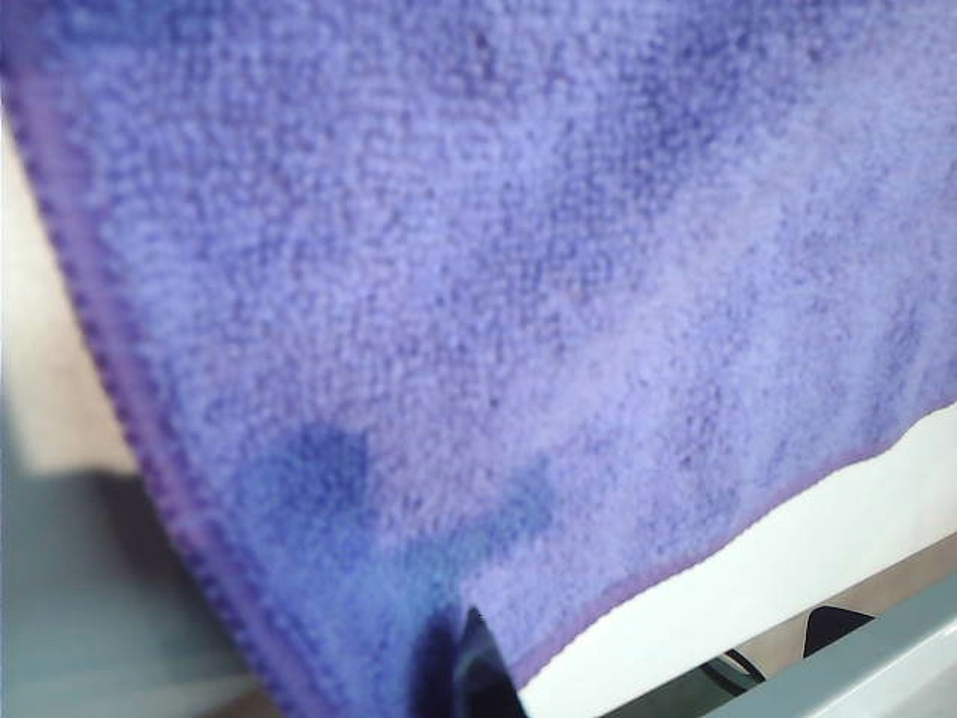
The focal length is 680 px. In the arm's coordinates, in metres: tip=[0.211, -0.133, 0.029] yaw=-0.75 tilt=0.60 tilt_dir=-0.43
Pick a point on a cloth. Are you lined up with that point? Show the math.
Cloth: pixel (494, 299)
Spot straight below the gripper: (407, 610)
Gap right in the image ≈ 0.012 m
Gap up in the image ≈ 0.046 m
Image right, in the arm's axes = (cos(yaw), sin(yaw)) = (cos(-0.75), sin(-0.75)) = (0.732, -0.682)
Image up, in the arm's axes = (-sin(yaw), cos(yaw)) = (0.682, 0.732)
Move = gap right · image right + gap up · image up = 0.012 · (0.732, -0.682) + 0.046 · (0.682, 0.732) = (0.040, 0.025) m
Goal = tip + move = (0.211, -0.133) + (0.040, 0.025) = (0.251, -0.108) m
Distance to move = √(0.040² + 0.025²) = 0.047 m
Lined up (within 0.02 m)? 0.047 ≥ 0.02, so no
